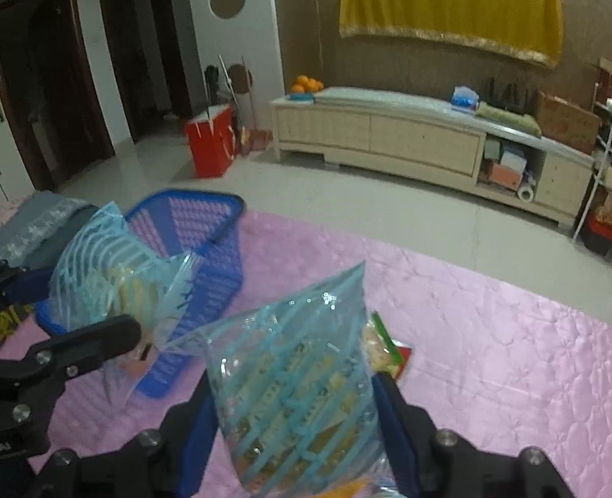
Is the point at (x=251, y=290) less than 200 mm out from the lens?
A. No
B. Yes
A.

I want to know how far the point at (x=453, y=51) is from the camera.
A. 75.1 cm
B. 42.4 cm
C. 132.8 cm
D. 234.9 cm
C.

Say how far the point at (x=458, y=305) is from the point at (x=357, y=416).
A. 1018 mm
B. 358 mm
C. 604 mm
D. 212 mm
B.

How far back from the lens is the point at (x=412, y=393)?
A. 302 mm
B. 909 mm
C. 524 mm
A.

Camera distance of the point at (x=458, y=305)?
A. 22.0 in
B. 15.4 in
B.

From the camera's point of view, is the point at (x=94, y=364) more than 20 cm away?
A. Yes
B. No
B.

